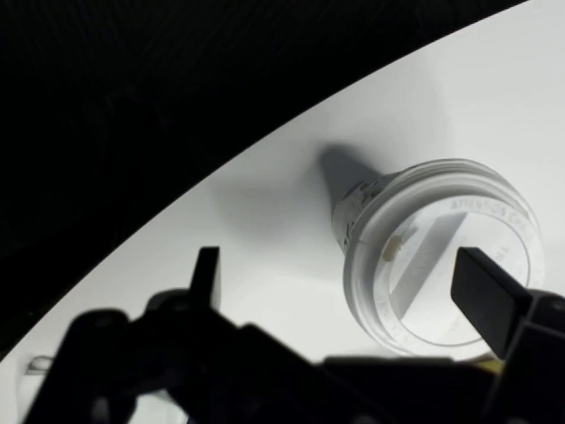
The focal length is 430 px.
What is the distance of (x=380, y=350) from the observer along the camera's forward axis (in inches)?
12.61

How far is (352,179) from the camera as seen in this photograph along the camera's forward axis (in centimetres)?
29.8

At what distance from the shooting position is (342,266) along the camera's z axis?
0.309 metres

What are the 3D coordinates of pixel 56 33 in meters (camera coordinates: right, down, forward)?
(-0.514, -0.406, 0.955)

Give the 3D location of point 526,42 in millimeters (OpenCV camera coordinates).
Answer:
(159, -111, 295)

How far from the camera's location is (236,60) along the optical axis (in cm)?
99.0

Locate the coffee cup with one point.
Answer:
[353,215]

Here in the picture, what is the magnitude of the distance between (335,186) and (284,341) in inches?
4.63

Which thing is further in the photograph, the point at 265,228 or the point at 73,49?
the point at 73,49

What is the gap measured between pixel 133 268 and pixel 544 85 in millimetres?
304

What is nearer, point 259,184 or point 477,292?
point 477,292

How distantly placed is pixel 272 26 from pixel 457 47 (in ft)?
2.526

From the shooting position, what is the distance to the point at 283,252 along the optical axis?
30.3 centimetres

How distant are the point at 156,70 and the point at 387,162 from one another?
82.8 centimetres

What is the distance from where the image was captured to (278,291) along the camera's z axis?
0.308 meters

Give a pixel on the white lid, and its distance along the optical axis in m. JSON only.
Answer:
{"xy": [436, 264], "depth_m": 0.183}

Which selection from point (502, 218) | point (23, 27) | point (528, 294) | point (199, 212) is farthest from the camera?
point (23, 27)

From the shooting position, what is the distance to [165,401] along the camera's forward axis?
0.301m

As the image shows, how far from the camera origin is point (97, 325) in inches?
4.00
